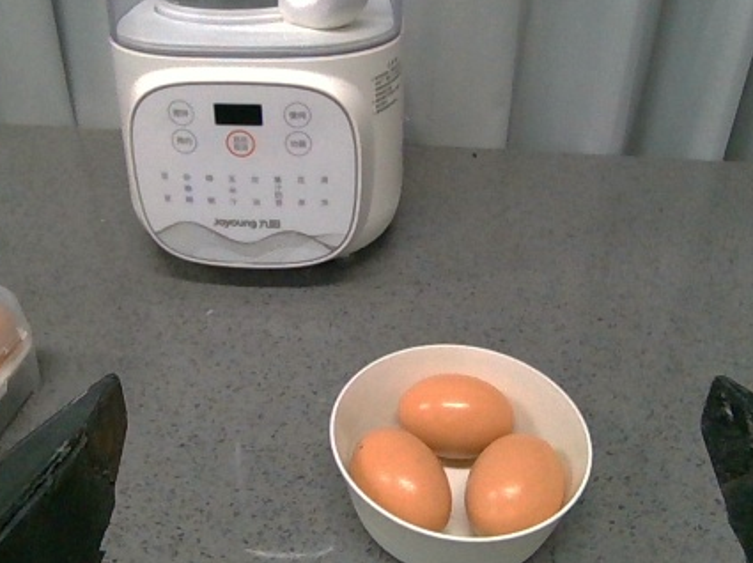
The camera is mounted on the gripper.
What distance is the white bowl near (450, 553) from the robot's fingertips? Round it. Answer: 22 cm
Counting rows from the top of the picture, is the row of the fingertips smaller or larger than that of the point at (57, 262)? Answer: larger
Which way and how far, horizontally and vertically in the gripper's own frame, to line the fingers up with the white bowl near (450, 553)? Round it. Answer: right by 4 cm and down by 19 cm
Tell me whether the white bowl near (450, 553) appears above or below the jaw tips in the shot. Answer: below
